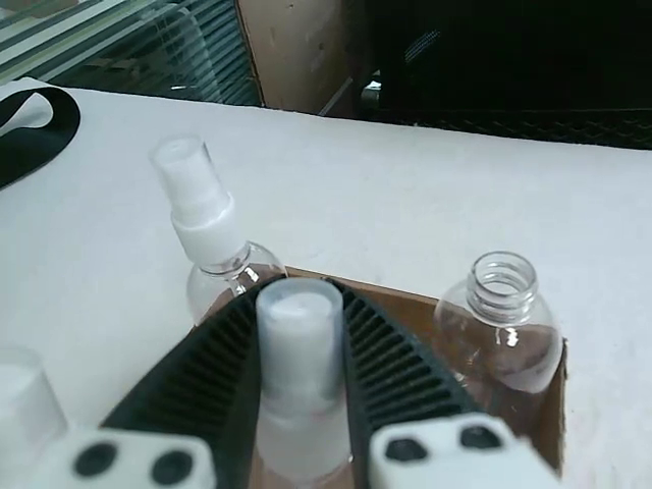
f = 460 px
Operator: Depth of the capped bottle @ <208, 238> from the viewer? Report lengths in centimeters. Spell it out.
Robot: Sixteen centimetres
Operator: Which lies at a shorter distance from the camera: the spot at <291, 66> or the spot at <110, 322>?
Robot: The spot at <110, 322>
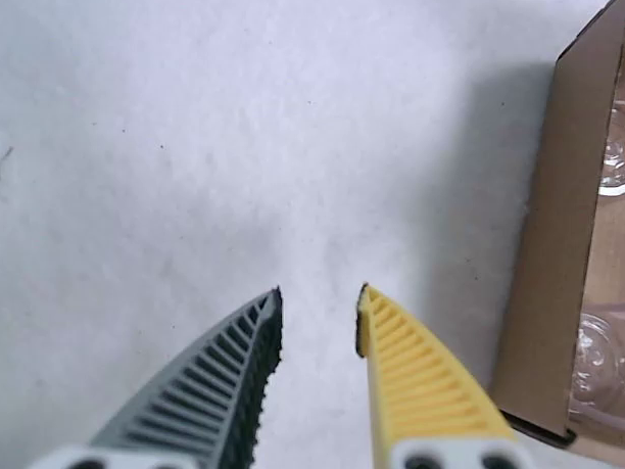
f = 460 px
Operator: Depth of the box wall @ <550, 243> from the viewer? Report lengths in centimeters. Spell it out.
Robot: Fifteen centimetres
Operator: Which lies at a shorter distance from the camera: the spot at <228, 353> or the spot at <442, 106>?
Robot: The spot at <228, 353>
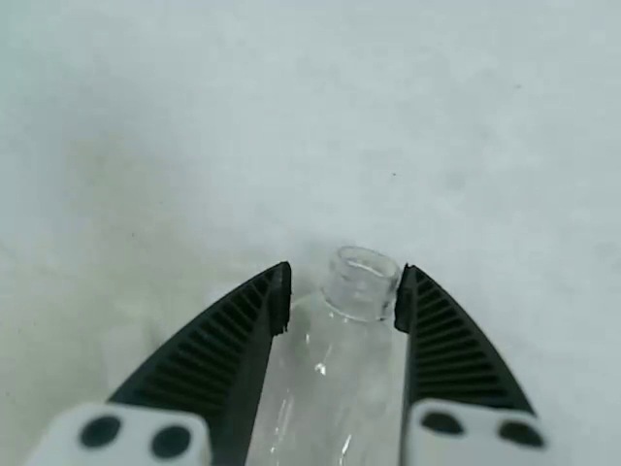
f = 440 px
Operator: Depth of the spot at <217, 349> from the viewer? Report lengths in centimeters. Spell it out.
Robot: Ten centimetres
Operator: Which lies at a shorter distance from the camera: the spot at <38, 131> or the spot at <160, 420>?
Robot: The spot at <160, 420>
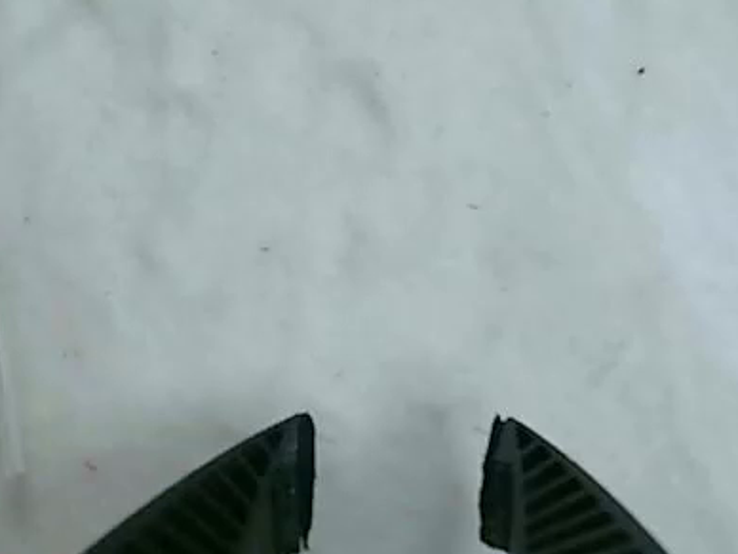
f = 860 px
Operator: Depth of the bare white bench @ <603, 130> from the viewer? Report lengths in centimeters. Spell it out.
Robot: Twenty centimetres
